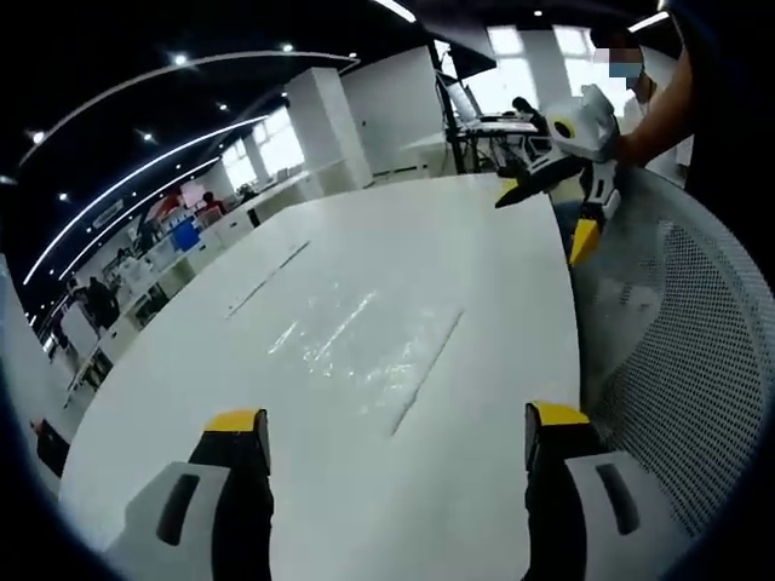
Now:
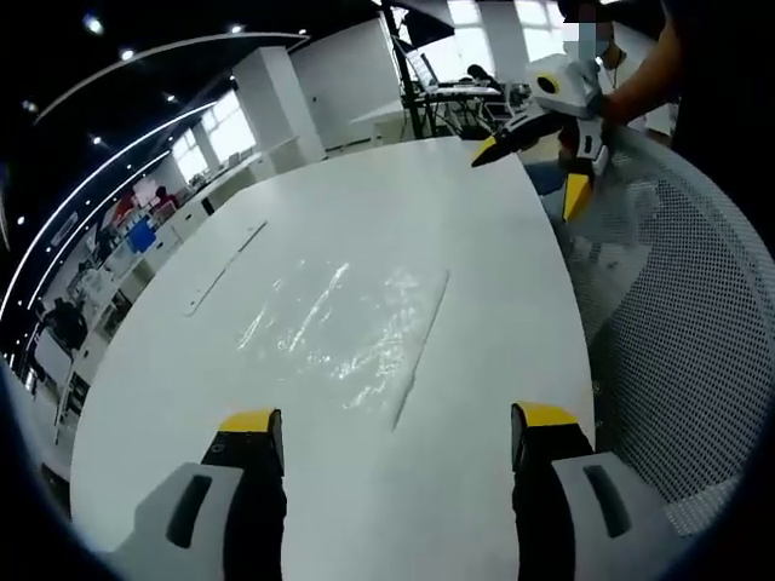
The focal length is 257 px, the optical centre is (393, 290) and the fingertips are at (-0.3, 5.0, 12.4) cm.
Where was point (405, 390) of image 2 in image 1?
[407, 405]
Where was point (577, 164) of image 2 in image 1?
[587, 208]
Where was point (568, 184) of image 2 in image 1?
[577, 229]
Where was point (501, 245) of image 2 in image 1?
[516, 283]
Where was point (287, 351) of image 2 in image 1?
[312, 362]
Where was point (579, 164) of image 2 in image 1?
[589, 208]
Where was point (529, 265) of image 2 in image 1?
[539, 304]
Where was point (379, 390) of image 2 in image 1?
[384, 403]
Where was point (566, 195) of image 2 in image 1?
[574, 239]
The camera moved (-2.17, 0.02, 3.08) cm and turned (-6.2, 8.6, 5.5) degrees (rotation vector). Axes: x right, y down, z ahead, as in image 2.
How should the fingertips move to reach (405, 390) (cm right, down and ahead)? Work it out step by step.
Match in image 1: (407, 405)
Lens distortion: small
Corrected for the turn = (407, 405) rotated by (6.2, -8.6, -5.5) degrees = (378, 373)
Disparity in x = 378 - 405 = -27 px
Pixels from centre = 378 - 393 = -15 px
Depth = (focal length · move right - pixels from centre · move ahead) / disparity = (257 · (-2.17) - (-15) · 3.08) / (-27) = (-557.69 - (-46.2)) / (-27) = -511.49 / (-27) = 18.9 cm
Right of the camera ≈ 1.0 cm
Down from the camera ≈ 7.8 cm
From the fingertips = (right, down, depth) - fingertips = (1.0, 7.8, 18.9) - (-0.3, 5.0, 12.4) = (1.3, 2.8, 6.5) cm
Between the fingers? no
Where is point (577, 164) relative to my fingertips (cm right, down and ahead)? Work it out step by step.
Match in image 1: (587, 208)
Lens distortion: too large to triangulate
Depth ≈ 18.0 cm
Right of the camera ≈ 18.0 cm
Down from the camera ≈ -12.5 cm
From the fingertips = (right, down, depth) - fingertips = (18.0, -12.5, 18.0) - (-0.3, 5.0, 12.4) = (18.3, -17.5, 5.6) cm
Between the fingers? no
